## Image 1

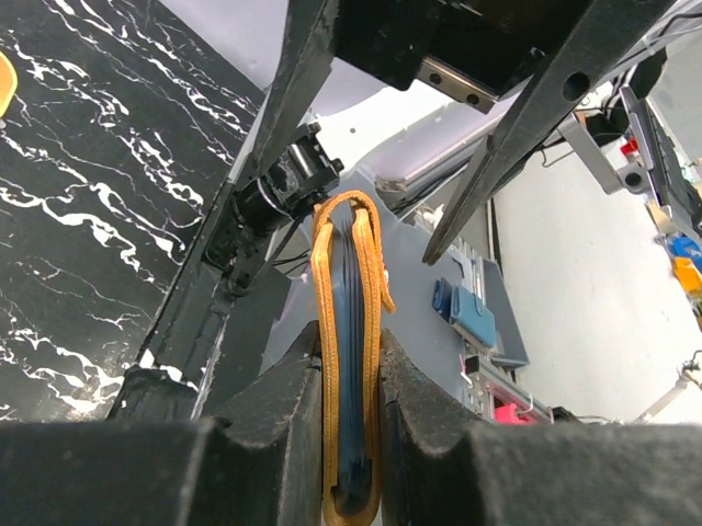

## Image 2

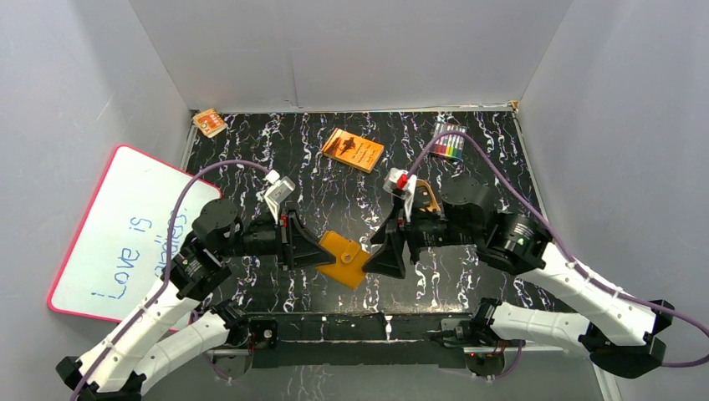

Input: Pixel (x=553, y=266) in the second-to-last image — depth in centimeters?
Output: 275.8
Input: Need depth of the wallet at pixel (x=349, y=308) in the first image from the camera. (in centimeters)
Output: 10.9
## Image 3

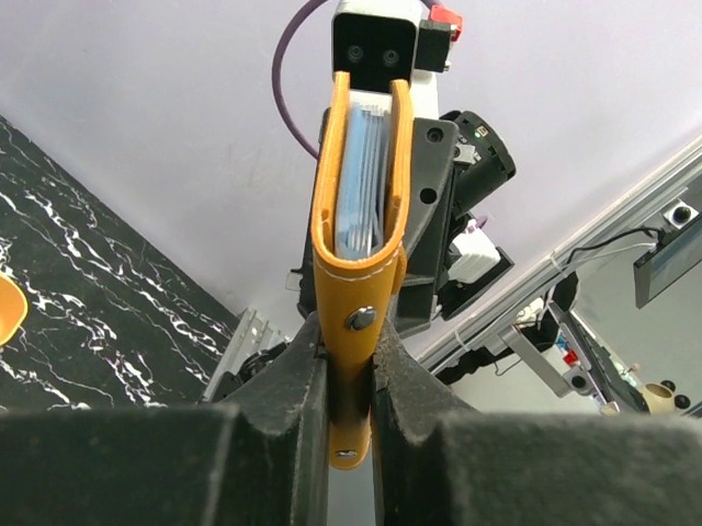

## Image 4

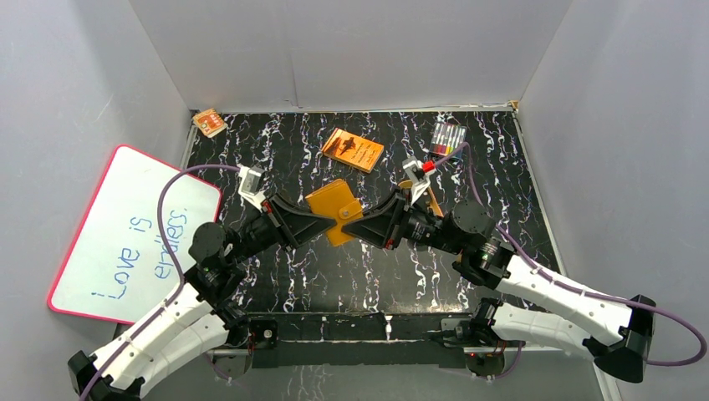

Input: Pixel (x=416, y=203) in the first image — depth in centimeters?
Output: 85.2
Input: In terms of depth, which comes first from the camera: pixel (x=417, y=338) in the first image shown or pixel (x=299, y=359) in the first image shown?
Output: pixel (x=299, y=359) in the first image shown
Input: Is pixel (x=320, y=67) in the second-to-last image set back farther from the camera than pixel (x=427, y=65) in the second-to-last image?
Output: yes
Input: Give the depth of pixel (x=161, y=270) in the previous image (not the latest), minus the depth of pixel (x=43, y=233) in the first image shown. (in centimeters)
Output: 33.2
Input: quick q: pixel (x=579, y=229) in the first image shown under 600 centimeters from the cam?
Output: yes
